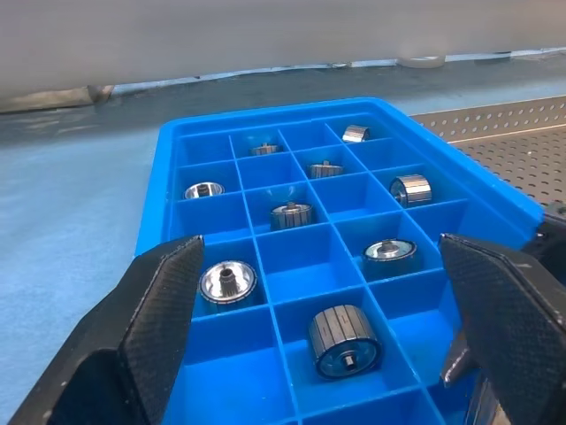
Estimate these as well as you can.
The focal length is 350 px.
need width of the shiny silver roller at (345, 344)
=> 32 mm
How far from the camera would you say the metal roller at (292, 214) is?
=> 252 mm
